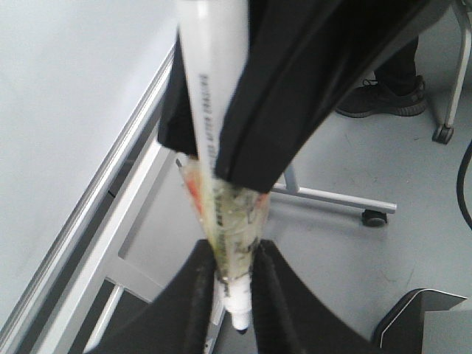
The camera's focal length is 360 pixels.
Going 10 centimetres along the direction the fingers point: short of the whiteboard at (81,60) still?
Yes.

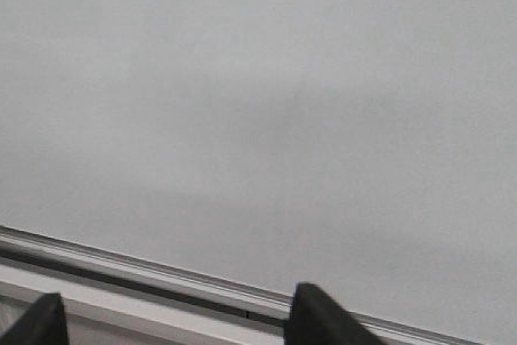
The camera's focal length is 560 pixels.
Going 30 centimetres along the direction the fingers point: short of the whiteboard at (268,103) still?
No.

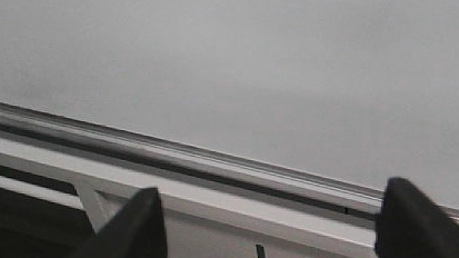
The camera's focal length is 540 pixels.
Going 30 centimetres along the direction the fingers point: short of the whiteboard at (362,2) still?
No.

